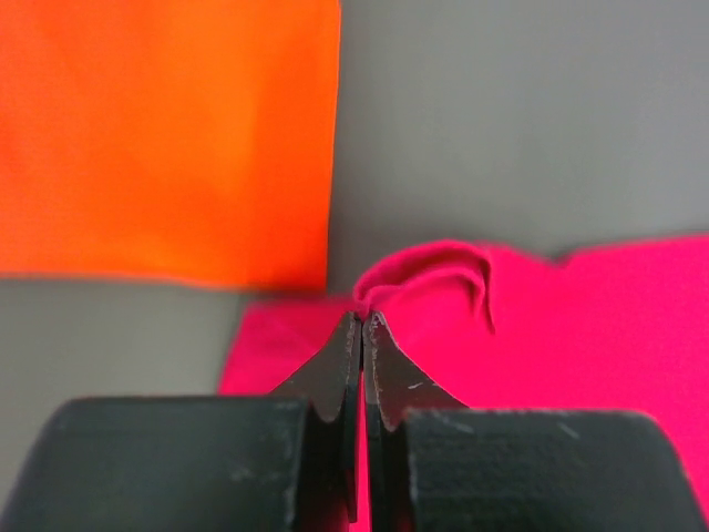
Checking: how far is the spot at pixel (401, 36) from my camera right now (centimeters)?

28.1 centimeters.

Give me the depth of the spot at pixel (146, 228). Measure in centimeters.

25.4 centimeters.

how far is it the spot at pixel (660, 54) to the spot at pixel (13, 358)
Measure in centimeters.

46.3 centimeters.

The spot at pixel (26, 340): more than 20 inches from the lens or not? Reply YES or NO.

NO.

